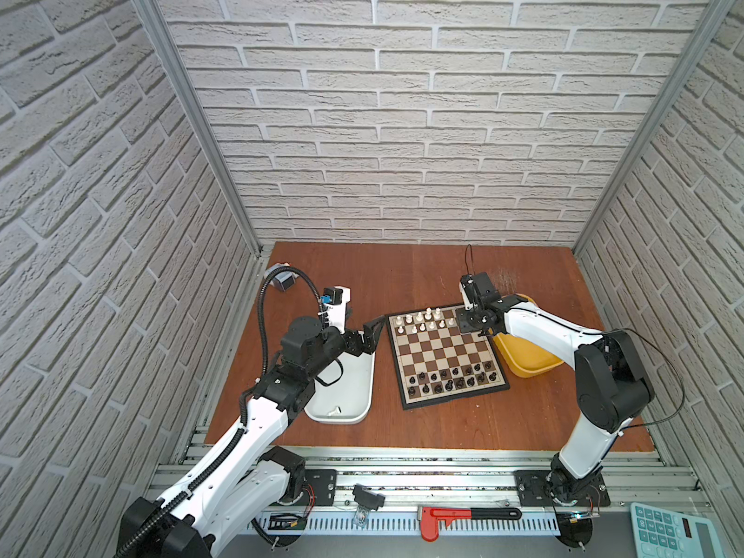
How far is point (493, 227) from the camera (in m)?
1.221
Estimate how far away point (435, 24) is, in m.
0.748
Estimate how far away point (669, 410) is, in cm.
85.4
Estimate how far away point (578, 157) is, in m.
1.019
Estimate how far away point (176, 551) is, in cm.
37.5
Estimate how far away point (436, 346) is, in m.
0.977
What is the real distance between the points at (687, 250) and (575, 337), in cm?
50.7
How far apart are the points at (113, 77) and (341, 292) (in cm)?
59.0
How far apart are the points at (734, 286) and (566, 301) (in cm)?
46.7
